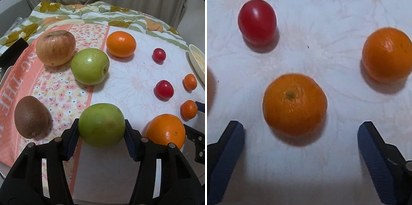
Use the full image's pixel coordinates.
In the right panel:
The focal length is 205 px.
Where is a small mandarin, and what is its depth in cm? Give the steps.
Location: (295, 105)
Edges: (262, 105), (327, 105)
Apparent size = 327 - 262 = 65 px
Physical size ≈ 3.4 cm
Distance from the camera = focal length * physical size / apparent size = 205 * 3.4 / 65 = 10.7 cm
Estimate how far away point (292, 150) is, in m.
0.11
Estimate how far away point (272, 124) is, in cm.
10.3
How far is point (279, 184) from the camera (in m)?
0.10
